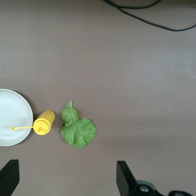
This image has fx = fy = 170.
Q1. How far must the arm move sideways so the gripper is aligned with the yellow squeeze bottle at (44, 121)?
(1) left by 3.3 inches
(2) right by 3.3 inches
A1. (1) left by 3.3 inches

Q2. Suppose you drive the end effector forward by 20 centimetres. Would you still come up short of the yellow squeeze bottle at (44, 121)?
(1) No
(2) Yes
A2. (2) Yes

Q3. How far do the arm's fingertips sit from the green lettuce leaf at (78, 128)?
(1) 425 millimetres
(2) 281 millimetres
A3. (1) 425 millimetres

